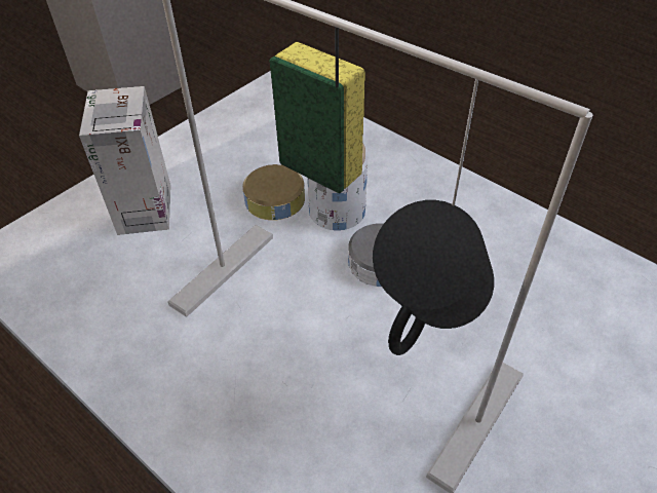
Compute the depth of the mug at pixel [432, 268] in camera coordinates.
Looks like 46.3 centimetres.
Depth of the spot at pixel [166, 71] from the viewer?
Roughly 247.4 centimetres.
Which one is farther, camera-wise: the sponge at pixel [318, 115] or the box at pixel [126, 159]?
The box is further.
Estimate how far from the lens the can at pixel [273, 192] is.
Somewhere near 84.5 centimetres.
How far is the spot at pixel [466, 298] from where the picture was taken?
46.1 centimetres.
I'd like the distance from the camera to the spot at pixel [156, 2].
Looks like 228.4 centimetres.
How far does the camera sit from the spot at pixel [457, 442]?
The depth is 62.5 centimetres.
